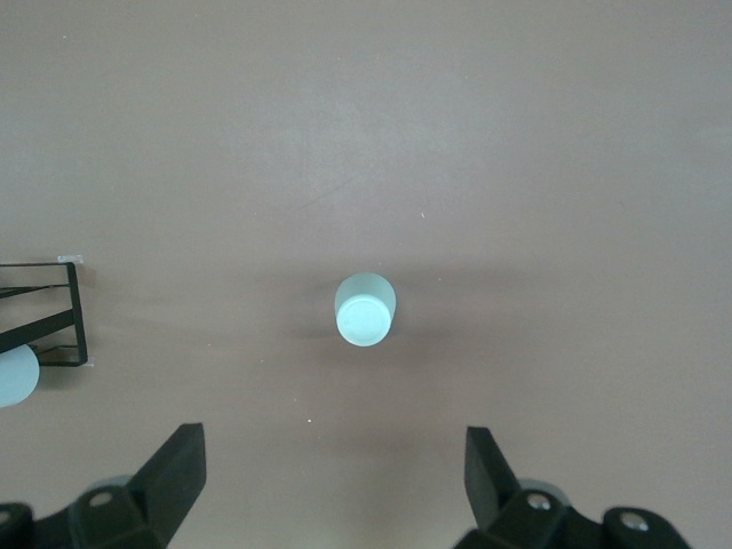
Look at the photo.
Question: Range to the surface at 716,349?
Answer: about 552 millimetres

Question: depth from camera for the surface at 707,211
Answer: about 522 millimetres

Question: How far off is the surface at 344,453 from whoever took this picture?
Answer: about 583 millimetres

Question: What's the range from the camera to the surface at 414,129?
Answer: about 508 millimetres

